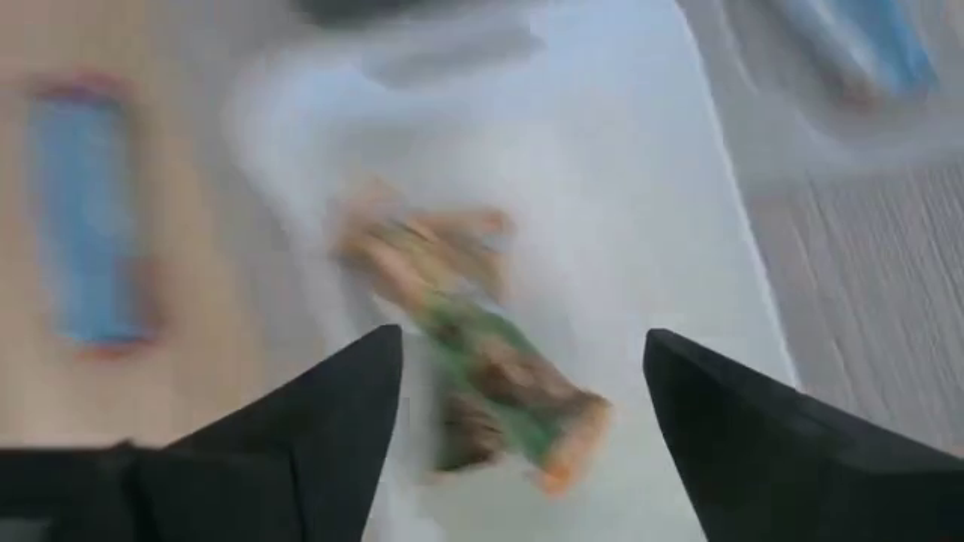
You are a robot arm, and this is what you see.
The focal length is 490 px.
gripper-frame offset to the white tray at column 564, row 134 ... 2.8 centimeters right, 3.5 centimeters up, 13.6 centimeters forward
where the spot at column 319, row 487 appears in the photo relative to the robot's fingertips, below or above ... below
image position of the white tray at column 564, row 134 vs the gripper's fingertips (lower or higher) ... higher
